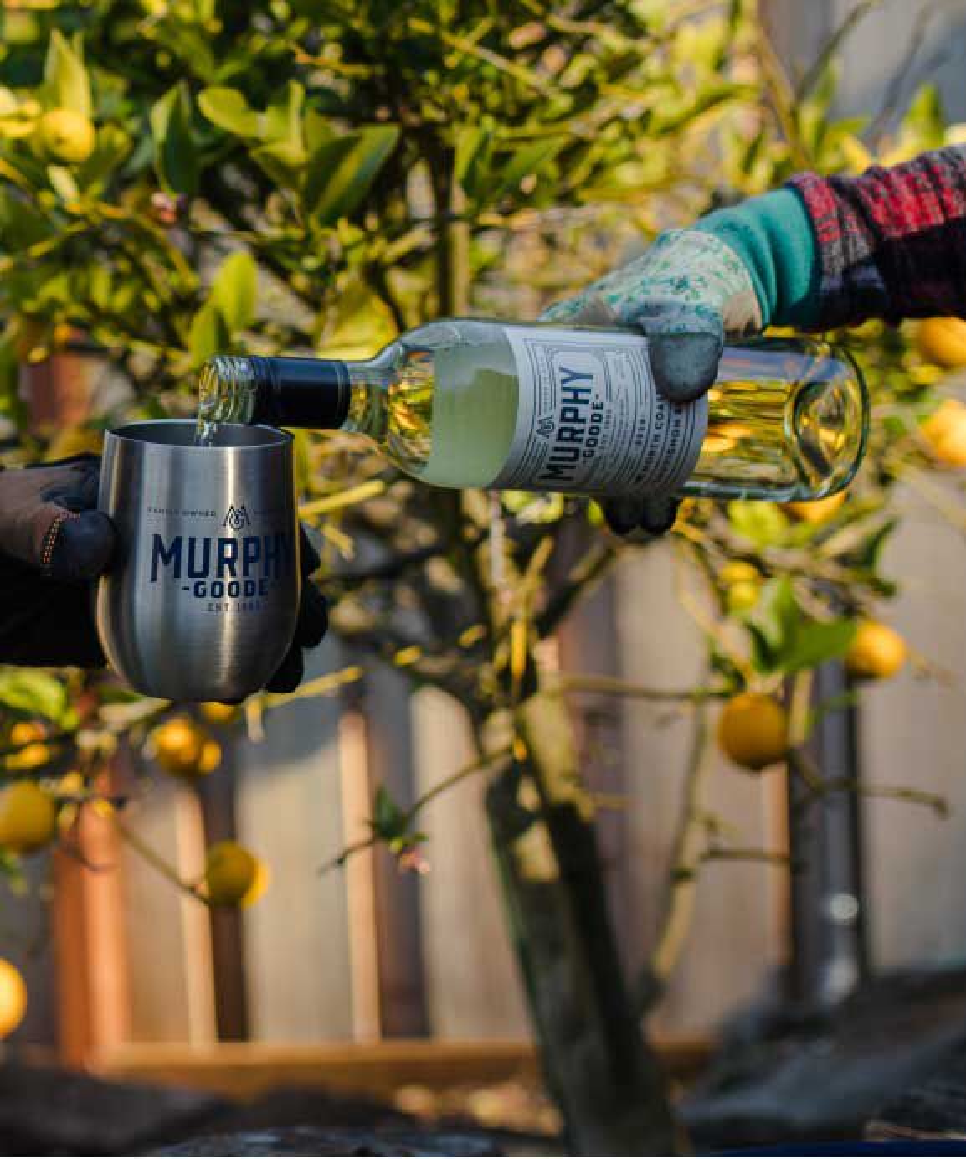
what depth is pixel <42, 171> at
(Unit: centimetres) Round it. Say it as you would aloud.
one hundred sixteen centimetres
what depth is the stainless steel tumbler at
(Unit: centimetres) Round it. Say it as you would aloud.
ninety-three centimetres
what is distance between the stainless steel tumbler at <198, 558> and the patterned gardening glove at <673, 327>
(Unit: centimetres) Round it. Say it as you would aloud.
twenty-three centimetres
Say the depth of the white wine bottle at <565, 409>. (Unit: centimetres) Round it. Say it as you would aloud.
ninety-eight centimetres
